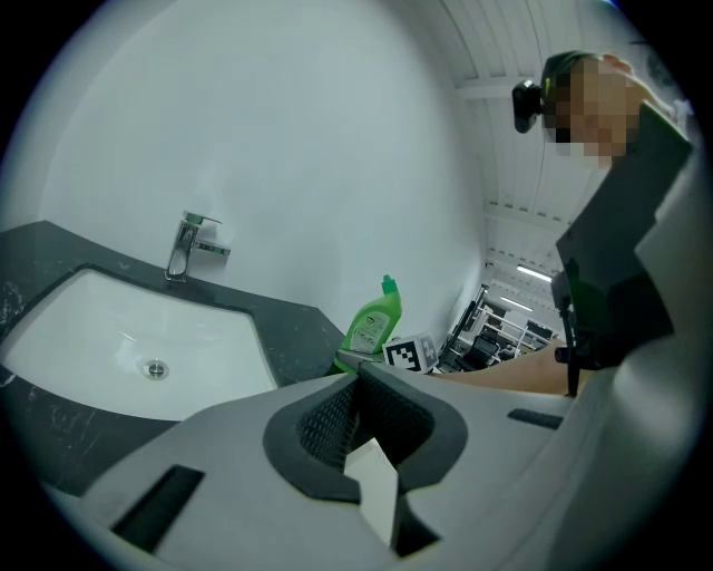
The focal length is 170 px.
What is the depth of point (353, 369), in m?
0.328
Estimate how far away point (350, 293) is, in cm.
80.3
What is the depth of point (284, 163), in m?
0.409
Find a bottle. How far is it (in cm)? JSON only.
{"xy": [374, 321], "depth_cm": 33.6}
